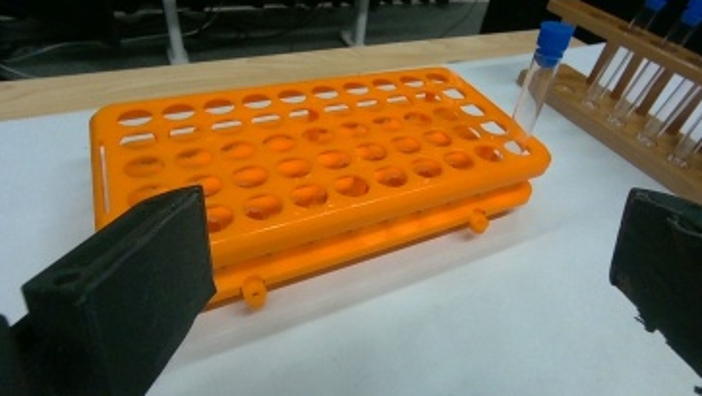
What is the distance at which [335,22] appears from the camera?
2095 millimetres

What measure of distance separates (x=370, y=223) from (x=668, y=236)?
0.146 meters

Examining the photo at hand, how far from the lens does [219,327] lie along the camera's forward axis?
20.2cm

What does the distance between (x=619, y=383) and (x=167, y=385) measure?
209mm

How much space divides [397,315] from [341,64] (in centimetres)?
31.8

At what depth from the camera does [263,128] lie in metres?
0.239

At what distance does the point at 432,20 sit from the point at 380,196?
234.1cm

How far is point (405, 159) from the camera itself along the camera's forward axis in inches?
9.06

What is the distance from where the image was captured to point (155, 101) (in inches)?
9.73

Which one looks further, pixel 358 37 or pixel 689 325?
pixel 358 37

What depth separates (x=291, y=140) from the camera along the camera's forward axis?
236 mm

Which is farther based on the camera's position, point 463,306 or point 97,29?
point 97,29

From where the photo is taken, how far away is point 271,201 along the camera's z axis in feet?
0.652

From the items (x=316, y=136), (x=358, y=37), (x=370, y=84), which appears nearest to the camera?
(x=316, y=136)

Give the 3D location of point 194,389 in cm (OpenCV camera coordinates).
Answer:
(-6.6, 8.1, 18.1)

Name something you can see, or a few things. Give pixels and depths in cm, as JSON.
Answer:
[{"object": "orange rack", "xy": [300, 159], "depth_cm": 22.3}]

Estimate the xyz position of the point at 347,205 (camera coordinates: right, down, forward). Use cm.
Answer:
(-0.2, 0.4, 20.1)

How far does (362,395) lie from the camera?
185mm
